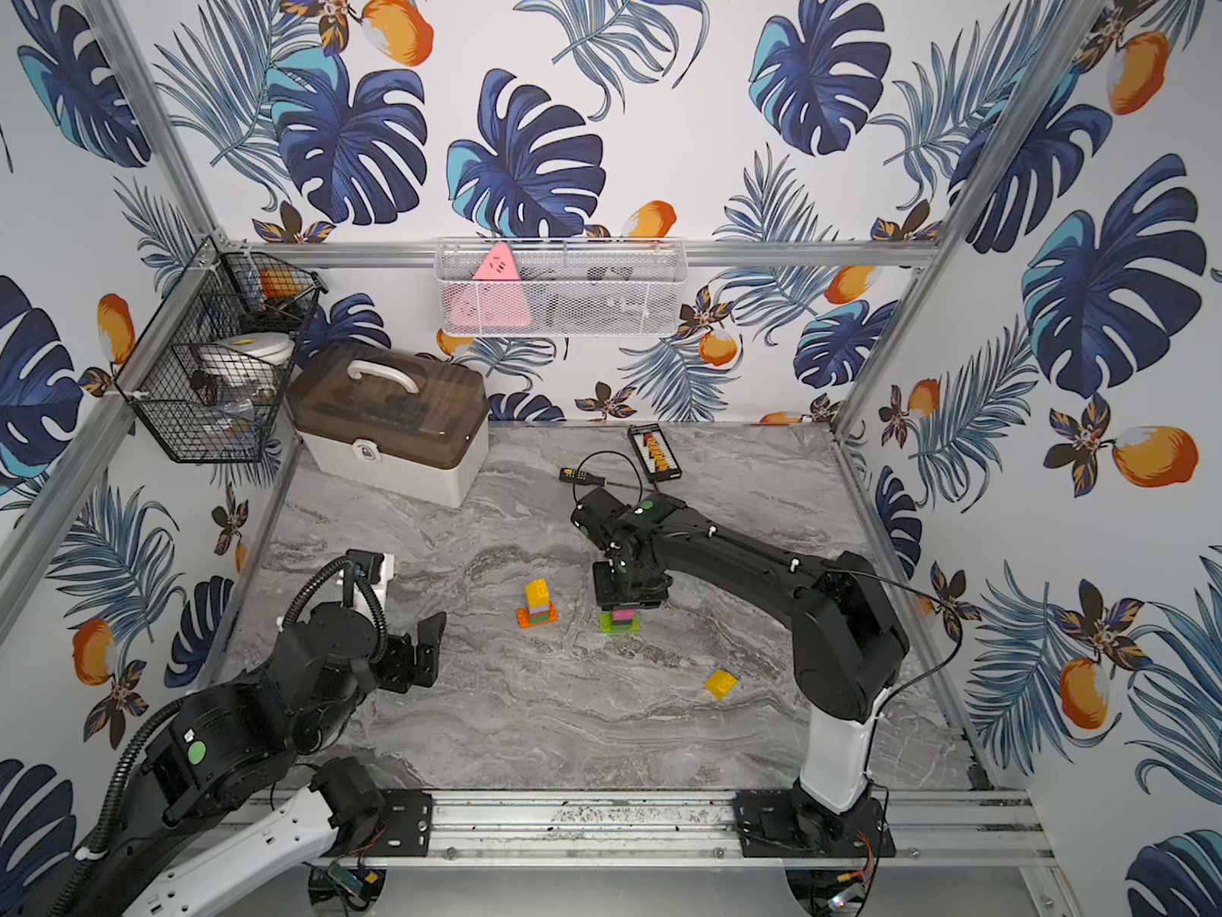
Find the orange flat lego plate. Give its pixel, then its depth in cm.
(544, 614), 91.6 cm
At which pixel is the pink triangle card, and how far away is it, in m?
(496, 298), 0.885 m
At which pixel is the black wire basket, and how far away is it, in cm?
(204, 378), 95.2 cm
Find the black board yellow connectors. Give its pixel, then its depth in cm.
(654, 449), 116.8 cm
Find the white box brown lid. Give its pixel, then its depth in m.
(399, 419), 0.999 m
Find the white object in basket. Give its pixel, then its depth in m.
(251, 357), 0.811 m
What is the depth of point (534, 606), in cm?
89.5
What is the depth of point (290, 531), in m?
1.069
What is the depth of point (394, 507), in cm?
109.6
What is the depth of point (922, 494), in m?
1.011
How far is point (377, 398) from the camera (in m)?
1.000
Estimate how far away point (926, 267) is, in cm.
95.5
